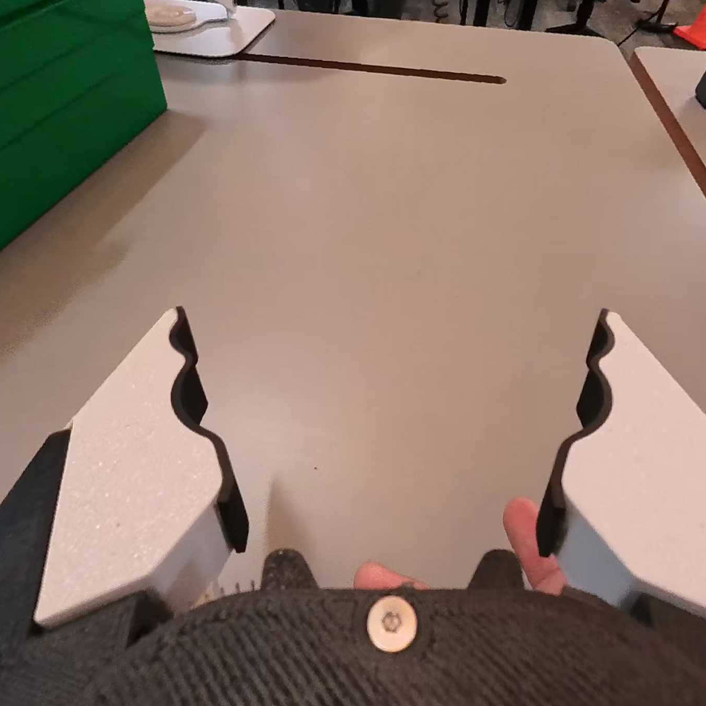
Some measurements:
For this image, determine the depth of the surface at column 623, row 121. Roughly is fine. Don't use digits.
Thirty-eight centimetres.
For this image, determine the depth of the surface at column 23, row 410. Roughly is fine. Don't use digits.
Twenty-three centimetres.
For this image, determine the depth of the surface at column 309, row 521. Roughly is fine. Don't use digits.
Nineteen centimetres.
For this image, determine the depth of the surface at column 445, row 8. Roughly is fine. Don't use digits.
Two hundred forty-four centimetres.
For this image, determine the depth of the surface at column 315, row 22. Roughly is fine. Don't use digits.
Fifty-four centimetres.
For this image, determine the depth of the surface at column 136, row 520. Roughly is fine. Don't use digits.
Seven centimetres.
